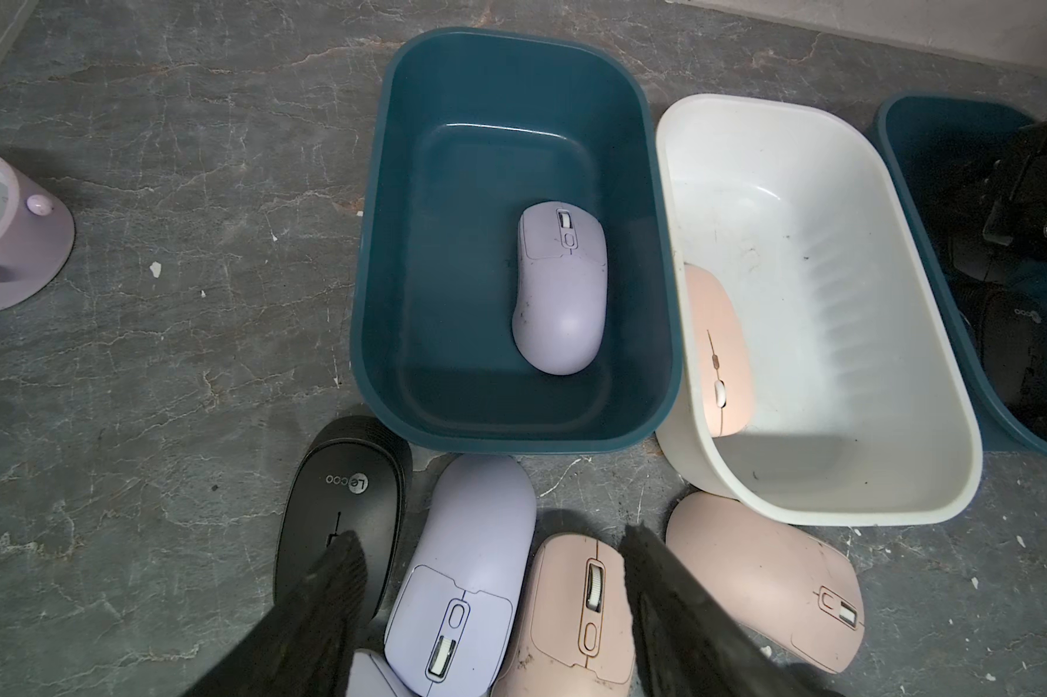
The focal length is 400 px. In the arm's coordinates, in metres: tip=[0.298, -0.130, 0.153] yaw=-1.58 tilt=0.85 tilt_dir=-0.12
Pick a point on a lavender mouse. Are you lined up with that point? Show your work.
Lavender mouse: pixel (463, 549)
Where the gripper would land if lowered vertically: (468, 530)
Error right in the image ≈ -0.003 m
Error up in the image ≈ -0.008 m
Image right, in the arm's axes = (cos(yaw), sin(yaw)) = (cos(-1.58), sin(-1.58)) = (-0.009, -1.000)
Image up, in the arm's axes = (-sin(yaw), cos(yaw)) = (1.000, -0.009)
Move = error right * image right + error up * image up = -0.003 * (-0.009, -1.000) + (-0.008) * (1.000, -0.009) = (-0.008, 0.003) m
Target = tip + move = (0.298, -0.130) + (-0.008, 0.003) = (0.290, -0.127) m
Distance to move = sqrt((-0.008)^2 + 0.003^2) = 0.009 m
Lined up (within 0.02 m)? 0.009 < 0.02, so yes
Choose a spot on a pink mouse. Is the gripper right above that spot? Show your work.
Pink mouse: pixel (579, 615)
Where the gripper would land if lowered vertically: (468, 530)
Error right in the image ≈ 0.054 m
Error up in the image ≈ -0.036 m
Image right, in the arm's axes = (cos(yaw), sin(yaw)) = (cos(-1.58), sin(-1.58)) = (-0.009, -1.000)
Image up, in the arm's axes = (-sin(yaw), cos(yaw)) = (1.000, -0.009)
Move = error right * image right + error up * image up = 0.054 * (-0.009, -1.000) + (-0.036) * (1.000, -0.009) = (-0.036, -0.054) m
Target = tip + move = (0.298, -0.130) + (-0.036, -0.054) = (0.262, -0.184) m
Distance to move = sqrt((-0.036)^2 + (-0.054)^2) = 0.065 m
Lined up (within 0.02 m)? 0.065 >= 0.02, so no
